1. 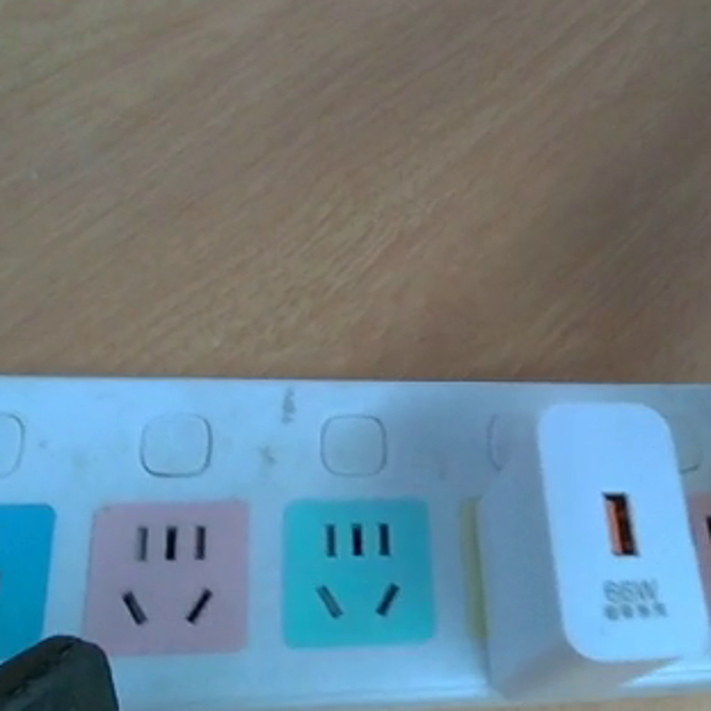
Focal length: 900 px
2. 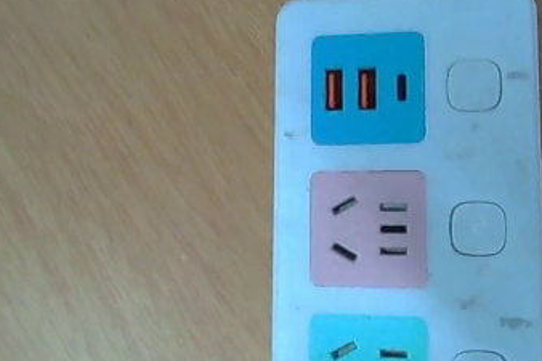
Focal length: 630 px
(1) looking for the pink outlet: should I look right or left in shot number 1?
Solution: left
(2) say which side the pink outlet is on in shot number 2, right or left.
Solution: right
